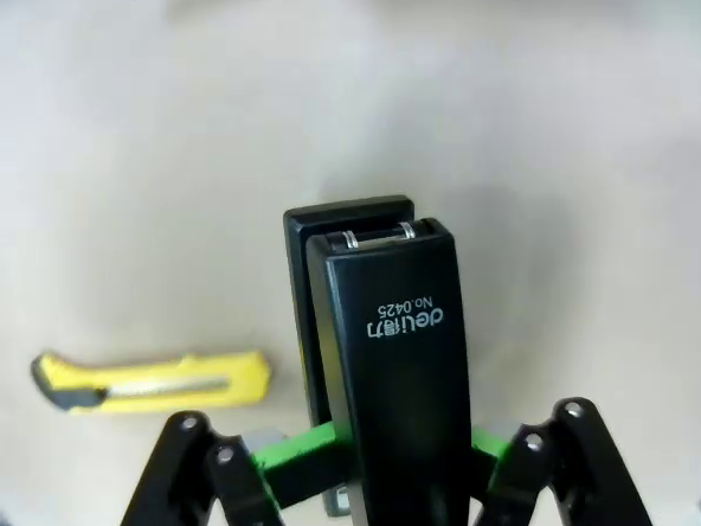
distance camera the small black stapler located at [386, 337]
Measure in cm. Leave out the unit.
9.3
distance camera point [630, 371]
Measure in cm. Leave out the unit.
17.7
distance camera the yellow utility knife located at [158, 380]
Measure in cm. Leave out the unit.
19.2
distance camera the tabletop located at [572, 124]
Measure in cm. Leave out the unit.
14.7
